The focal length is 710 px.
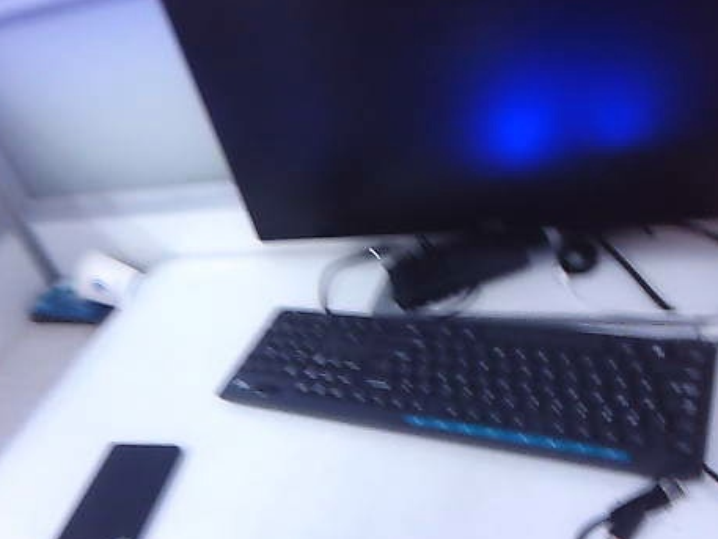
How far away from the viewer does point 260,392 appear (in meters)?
0.701

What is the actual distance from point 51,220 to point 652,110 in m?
0.824

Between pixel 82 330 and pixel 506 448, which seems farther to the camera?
pixel 82 330

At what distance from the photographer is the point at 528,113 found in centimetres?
61.6

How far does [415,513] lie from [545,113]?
344 millimetres

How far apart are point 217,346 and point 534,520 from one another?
414 millimetres

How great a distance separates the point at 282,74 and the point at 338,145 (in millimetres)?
84

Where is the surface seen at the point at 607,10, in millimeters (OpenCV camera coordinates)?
(180, -188, 544)

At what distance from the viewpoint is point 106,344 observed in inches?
34.27

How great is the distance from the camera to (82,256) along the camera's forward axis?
1.068 m

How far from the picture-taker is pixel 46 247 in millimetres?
1081

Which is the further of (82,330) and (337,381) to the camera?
(82,330)

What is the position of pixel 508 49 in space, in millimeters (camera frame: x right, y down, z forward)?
(118, -174, 587)

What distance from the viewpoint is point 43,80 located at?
0.909m

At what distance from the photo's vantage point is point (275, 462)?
64.5 cm

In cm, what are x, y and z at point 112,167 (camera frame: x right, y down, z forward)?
(-33.5, -13.9, 96.6)

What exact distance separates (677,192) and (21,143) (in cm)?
83.3

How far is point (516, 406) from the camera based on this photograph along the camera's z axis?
60.0 cm

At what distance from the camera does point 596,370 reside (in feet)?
2.002

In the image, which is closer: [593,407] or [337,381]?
[593,407]

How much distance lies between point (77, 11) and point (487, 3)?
1.656 feet

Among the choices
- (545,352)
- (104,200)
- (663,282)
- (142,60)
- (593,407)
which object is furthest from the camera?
(104,200)

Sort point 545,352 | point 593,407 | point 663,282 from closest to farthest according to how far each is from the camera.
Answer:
point 593,407 < point 545,352 < point 663,282
